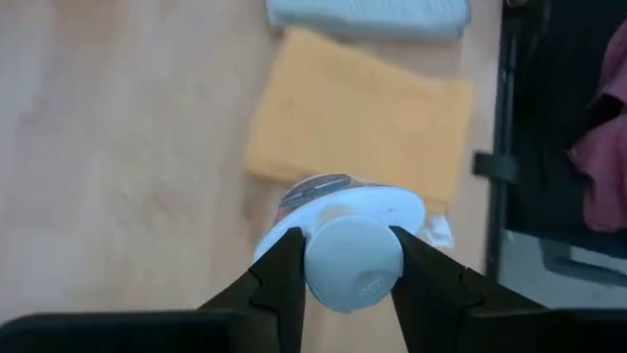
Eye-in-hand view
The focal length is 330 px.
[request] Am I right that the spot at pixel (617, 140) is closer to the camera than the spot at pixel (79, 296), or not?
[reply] no
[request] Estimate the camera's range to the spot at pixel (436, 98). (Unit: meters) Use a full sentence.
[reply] Measured from the camera, the spot at pixel (436, 98) is 0.301 meters away.
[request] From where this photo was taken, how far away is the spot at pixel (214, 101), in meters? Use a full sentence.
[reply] Seen from the camera, the spot at pixel (214, 101) lies at a depth of 0.293 meters.
